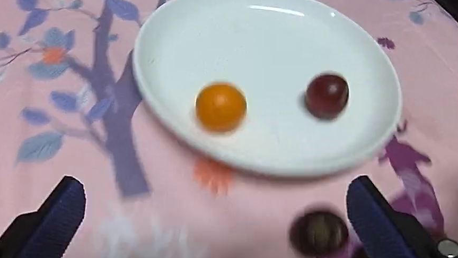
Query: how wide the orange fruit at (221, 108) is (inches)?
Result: It measures about 1.5 in.
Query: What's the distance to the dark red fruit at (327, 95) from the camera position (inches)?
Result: I'd say 10.4 in.
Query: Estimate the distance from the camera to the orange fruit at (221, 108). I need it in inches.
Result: Approximately 9.3 in.
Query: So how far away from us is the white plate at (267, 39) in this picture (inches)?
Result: Looks like 13.9 in.
